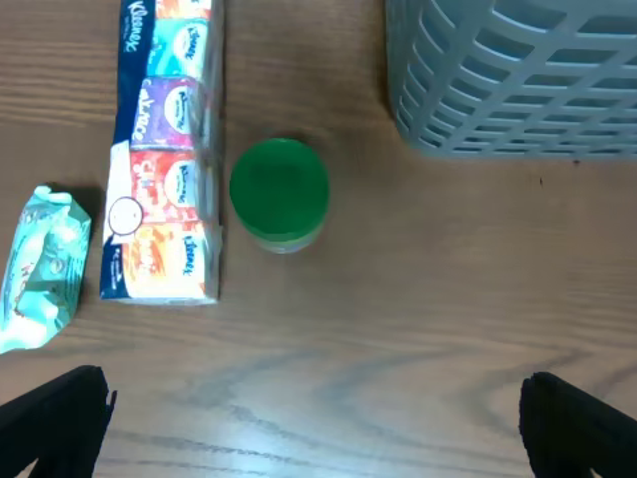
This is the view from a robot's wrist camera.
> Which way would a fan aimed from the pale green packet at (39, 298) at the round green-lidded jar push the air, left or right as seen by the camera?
right
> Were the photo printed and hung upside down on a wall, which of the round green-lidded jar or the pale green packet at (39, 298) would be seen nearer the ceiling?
the pale green packet
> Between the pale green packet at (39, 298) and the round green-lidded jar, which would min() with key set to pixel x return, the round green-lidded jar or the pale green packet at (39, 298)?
the pale green packet
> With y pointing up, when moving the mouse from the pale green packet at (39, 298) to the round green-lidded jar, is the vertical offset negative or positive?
positive
